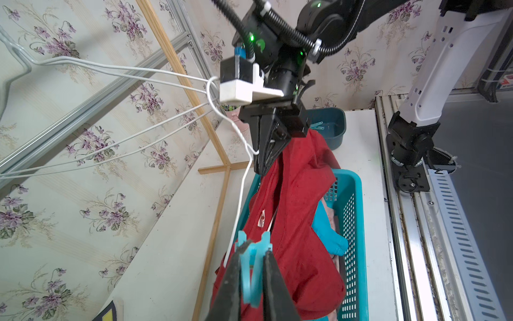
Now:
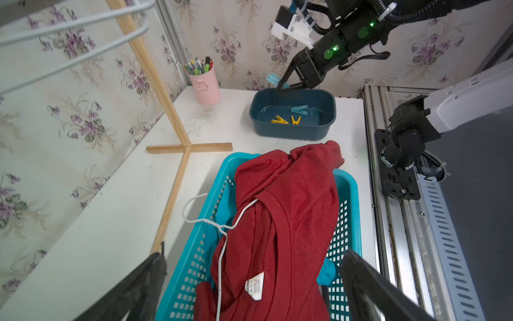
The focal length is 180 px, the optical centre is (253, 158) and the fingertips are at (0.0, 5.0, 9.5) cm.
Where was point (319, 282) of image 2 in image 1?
[329, 249]
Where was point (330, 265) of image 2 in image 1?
[341, 238]
